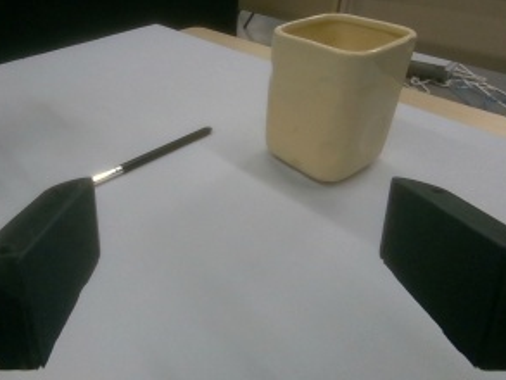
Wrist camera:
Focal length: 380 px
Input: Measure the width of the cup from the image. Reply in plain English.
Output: 97 mm or so.
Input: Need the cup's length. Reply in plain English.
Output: That's around 138 mm.
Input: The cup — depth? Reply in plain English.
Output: It's about 252 mm away.
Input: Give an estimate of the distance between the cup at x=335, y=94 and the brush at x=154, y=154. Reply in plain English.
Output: It comes to 163 mm.
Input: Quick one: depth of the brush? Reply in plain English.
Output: Roughly 339 mm from the viewpoint.
